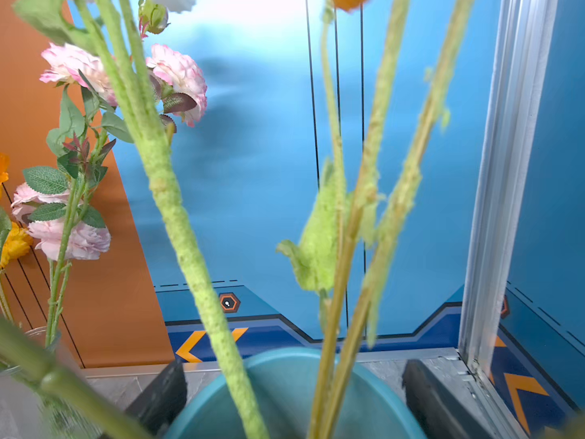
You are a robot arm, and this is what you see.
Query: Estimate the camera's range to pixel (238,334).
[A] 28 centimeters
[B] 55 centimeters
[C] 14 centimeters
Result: B
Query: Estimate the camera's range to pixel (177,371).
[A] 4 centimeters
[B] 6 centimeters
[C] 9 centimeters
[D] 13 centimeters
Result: C
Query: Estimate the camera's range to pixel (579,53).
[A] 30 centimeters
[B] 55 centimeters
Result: A
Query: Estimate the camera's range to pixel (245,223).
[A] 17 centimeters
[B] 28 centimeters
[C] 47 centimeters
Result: C
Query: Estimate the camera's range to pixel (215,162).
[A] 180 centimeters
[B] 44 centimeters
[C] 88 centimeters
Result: B
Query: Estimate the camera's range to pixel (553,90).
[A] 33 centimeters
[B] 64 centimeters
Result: A
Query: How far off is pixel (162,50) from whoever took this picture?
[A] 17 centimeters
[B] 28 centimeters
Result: B
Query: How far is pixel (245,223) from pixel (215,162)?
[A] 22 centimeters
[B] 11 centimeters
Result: B
